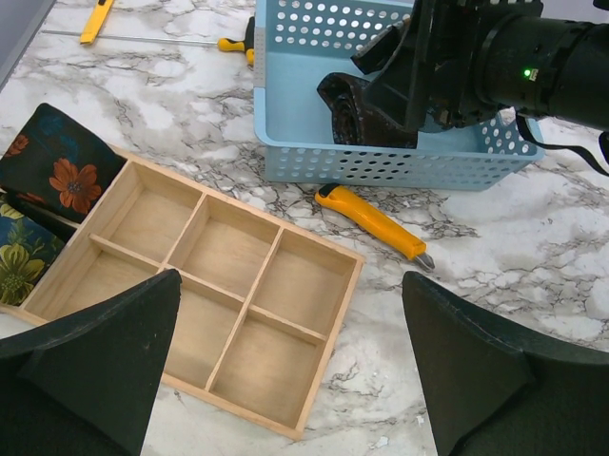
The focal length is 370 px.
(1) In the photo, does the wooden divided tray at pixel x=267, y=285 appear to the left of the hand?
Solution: yes
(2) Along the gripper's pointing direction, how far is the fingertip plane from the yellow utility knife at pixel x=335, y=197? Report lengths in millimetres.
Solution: approx. 197 mm
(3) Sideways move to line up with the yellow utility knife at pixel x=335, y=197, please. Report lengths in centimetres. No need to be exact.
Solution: 4 cm to the right
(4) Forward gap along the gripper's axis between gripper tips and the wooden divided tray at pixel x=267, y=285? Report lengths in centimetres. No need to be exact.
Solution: approx. 11 cm
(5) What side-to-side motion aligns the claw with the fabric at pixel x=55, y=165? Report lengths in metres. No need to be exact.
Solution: 0.19 m to the left
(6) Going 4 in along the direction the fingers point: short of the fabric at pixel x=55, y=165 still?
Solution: yes
